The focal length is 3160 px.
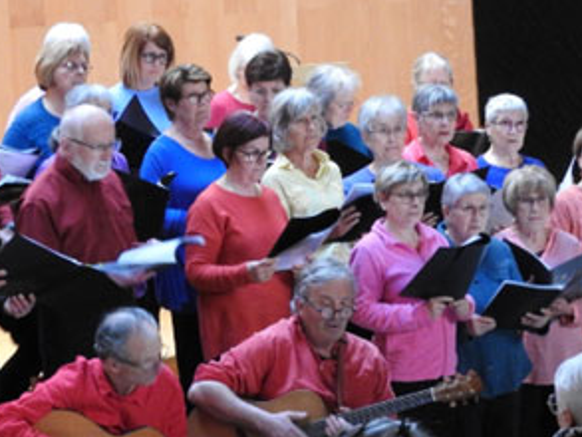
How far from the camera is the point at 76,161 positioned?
8.71 m

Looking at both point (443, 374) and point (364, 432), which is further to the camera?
point (443, 374)

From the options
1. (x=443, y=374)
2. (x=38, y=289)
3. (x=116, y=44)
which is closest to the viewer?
(x=38, y=289)

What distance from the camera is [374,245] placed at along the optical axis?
9505 mm

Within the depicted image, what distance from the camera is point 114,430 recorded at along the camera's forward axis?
8.36m

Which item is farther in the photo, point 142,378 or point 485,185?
point 485,185

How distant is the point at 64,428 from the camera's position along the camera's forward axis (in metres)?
8.26

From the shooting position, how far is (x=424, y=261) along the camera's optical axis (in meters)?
9.57

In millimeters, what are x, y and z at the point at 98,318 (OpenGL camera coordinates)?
(-536, -279, -8804)

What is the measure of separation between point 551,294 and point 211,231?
1.05 metres

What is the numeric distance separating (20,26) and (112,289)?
5711 millimetres

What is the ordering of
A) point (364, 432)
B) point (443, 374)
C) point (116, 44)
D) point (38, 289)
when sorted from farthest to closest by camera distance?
point (116, 44)
point (443, 374)
point (38, 289)
point (364, 432)

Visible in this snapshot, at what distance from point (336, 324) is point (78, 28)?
1978mm

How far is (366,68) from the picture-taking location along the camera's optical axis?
14.6 meters

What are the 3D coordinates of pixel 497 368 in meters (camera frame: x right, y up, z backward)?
(0.64, -0.47, -9.82)

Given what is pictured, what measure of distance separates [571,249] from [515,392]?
0.54m

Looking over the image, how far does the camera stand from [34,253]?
7.84 m

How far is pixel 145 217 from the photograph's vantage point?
9189 millimetres

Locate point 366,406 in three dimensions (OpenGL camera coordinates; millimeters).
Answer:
(213, -530, -8920)

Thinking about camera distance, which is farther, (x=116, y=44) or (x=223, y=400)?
(x=116, y=44)

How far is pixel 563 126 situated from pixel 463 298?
34.0 ft

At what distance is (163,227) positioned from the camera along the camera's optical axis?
9412 mm

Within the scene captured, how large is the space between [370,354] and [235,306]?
0.44 metres
